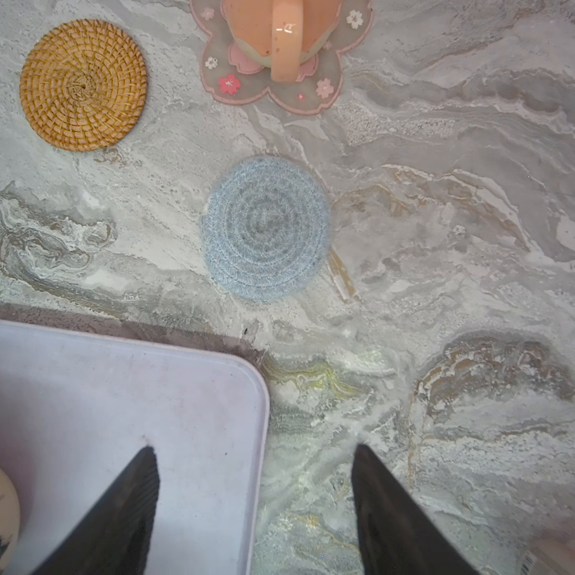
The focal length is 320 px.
Question: Suppose someone pokes the rattan so it slides left in the picture; does it go toward the centre or away from the centre of the frame?
Answer: away from the centre

Question: If you edit the photo so the peach-orange mug and the rattan trade places, would the rattan then be on the right or left of the peach-orange mug?
Answer: right

